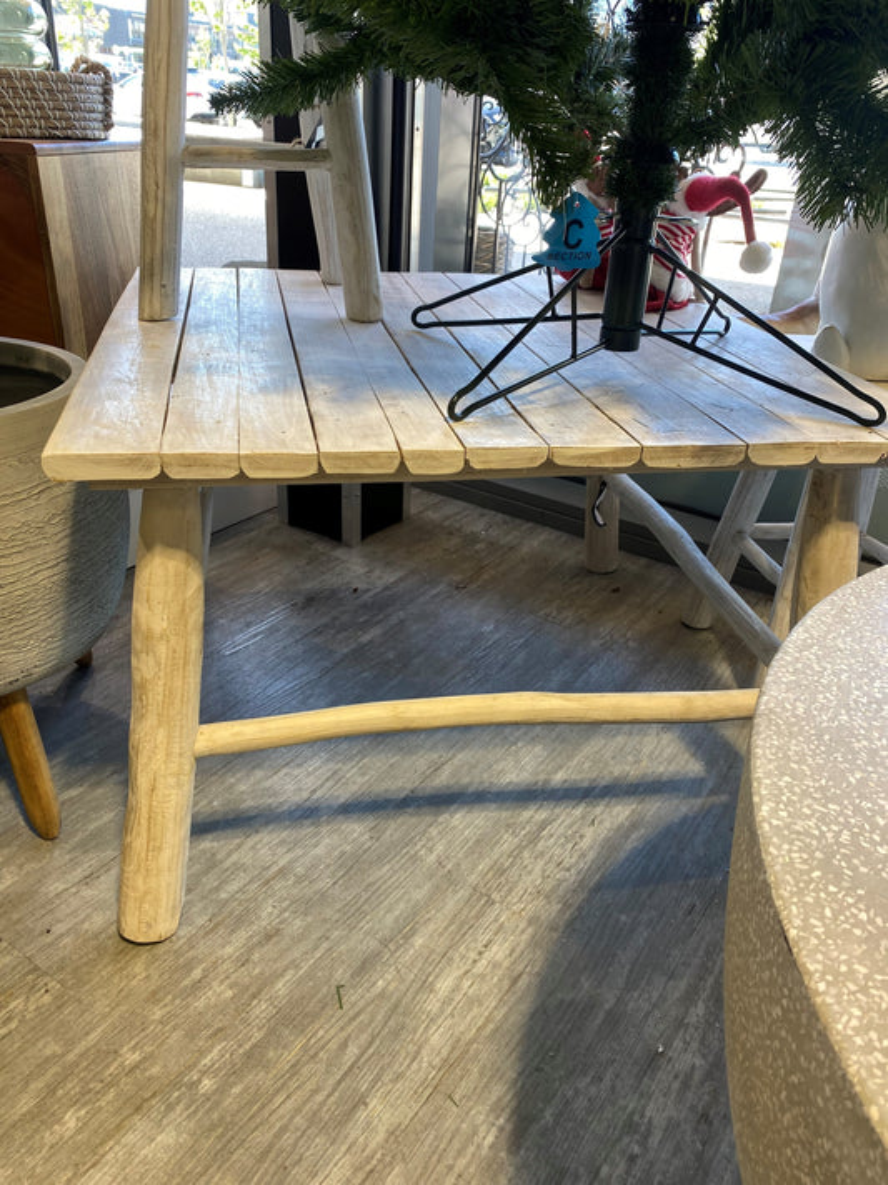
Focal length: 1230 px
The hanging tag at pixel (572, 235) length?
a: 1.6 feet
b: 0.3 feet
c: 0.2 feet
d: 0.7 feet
b

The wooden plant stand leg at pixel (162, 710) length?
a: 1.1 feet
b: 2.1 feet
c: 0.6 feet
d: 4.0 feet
b

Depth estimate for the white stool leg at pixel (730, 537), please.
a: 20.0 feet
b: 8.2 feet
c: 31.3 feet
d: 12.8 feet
b

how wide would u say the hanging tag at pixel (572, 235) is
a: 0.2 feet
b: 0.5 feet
a

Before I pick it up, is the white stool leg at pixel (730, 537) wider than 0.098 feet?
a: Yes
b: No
a

